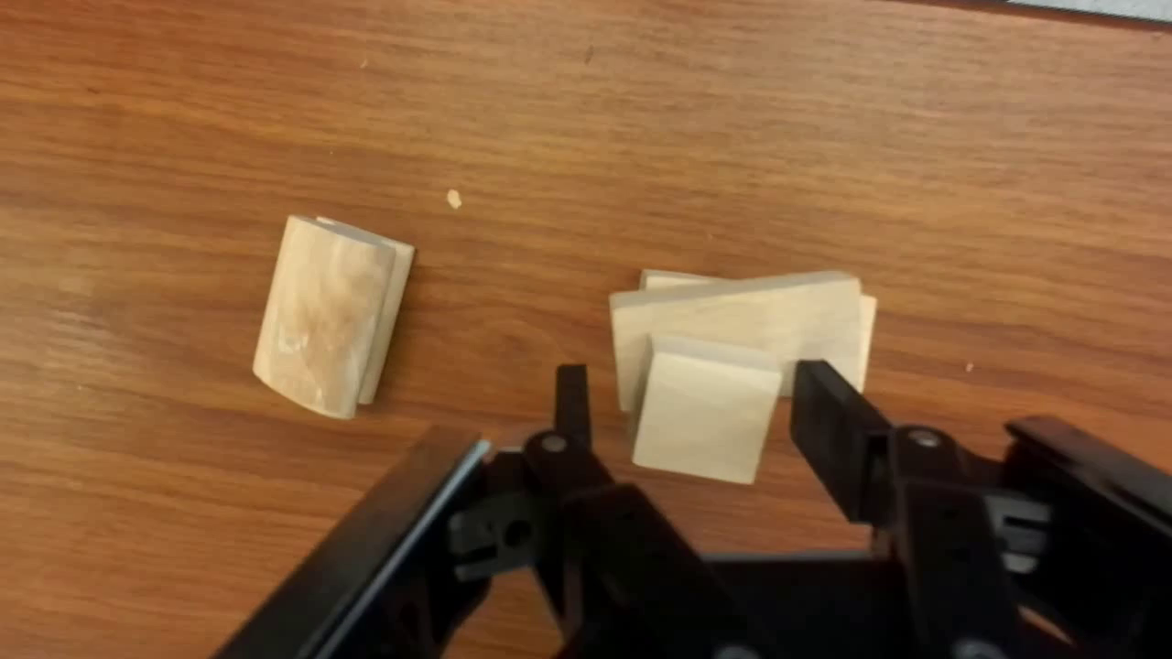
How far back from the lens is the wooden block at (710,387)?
Somewhere near 18cm.
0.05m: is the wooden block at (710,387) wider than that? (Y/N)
N
